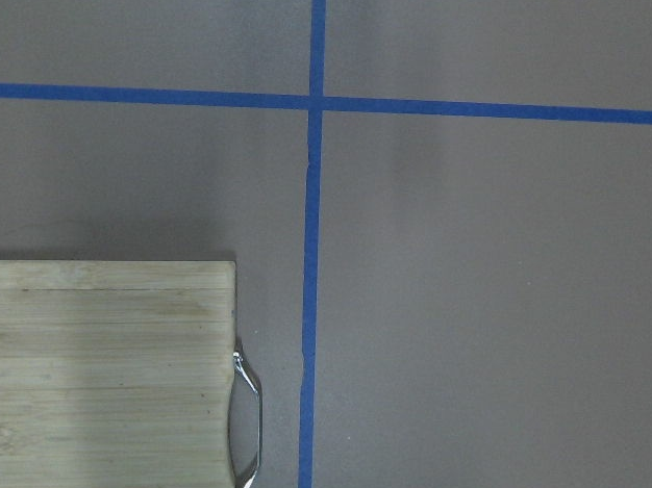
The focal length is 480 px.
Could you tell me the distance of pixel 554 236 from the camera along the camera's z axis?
1.221 ft

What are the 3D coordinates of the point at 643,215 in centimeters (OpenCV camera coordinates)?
(24.9, -2.2, 37.7)

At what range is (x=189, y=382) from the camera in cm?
33.7

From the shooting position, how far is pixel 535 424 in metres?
0.375

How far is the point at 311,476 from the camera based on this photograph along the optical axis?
1.187ft

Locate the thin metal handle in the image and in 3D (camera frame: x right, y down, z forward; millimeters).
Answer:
(260, 422), at (-48, 133, 358)

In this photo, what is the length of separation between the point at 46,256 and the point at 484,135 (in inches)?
13.14

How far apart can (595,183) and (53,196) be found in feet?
1.327

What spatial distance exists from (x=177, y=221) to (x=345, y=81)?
6.32 inches

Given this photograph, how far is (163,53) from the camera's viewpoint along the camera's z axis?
0.346 metres

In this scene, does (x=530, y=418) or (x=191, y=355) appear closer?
(x=191, y=355)

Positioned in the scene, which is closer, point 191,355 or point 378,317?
point 191,355

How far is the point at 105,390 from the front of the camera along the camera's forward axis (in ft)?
1.093

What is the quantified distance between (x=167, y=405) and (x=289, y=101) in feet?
0.767

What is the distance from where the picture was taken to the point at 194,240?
0.351 meters

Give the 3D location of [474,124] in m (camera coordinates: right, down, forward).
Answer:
(0.113, -0.091, 0.365)

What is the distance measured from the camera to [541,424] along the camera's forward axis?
375mm
